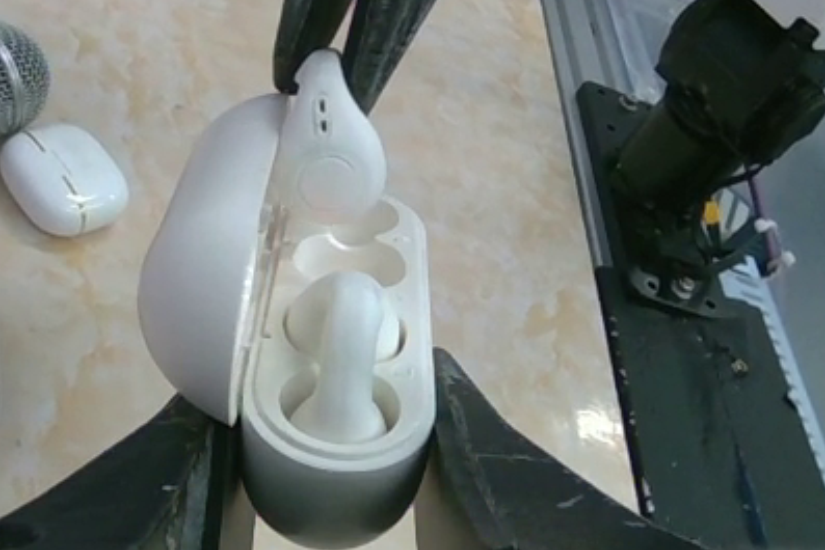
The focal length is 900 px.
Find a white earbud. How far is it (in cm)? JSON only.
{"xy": [331, 171], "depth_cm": 12.9}
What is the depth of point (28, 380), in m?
0.33
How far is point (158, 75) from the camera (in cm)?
47.3
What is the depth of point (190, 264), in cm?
11.1
